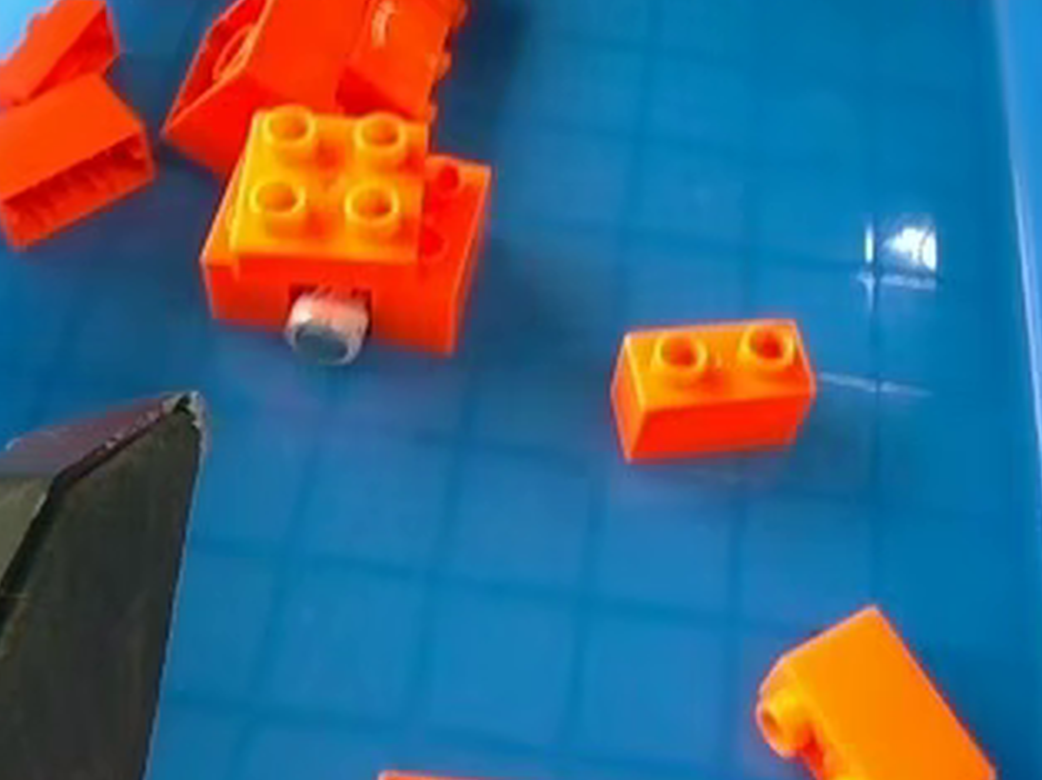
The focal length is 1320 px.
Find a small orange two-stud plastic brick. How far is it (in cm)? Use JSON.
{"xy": [851, 705], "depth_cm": 18.8}
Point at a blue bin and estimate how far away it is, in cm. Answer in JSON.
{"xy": [851, 124], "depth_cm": 27.2}
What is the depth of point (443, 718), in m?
0.199
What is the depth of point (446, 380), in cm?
23.2
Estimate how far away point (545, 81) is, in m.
0.272
